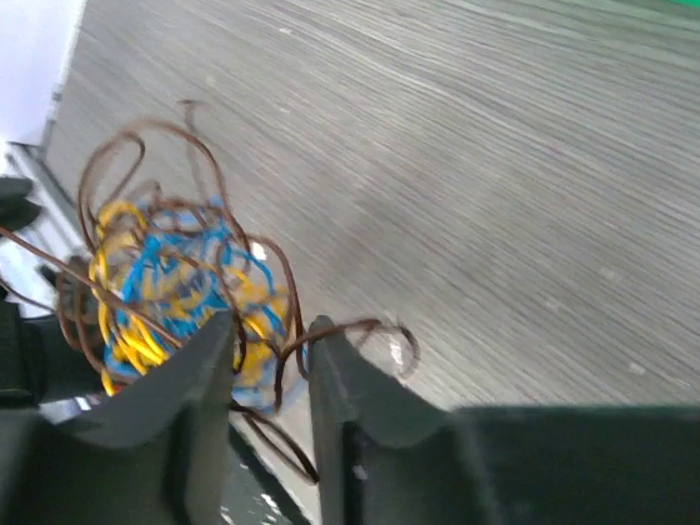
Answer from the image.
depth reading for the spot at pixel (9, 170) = 57.2 cm.
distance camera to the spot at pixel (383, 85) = 26.4 cm.
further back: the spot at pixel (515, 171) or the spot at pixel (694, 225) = The spot at pixel (515, 171).
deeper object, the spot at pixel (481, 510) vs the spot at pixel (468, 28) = The spot at pixel (468, 28).
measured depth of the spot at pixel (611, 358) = 20.6 cm.
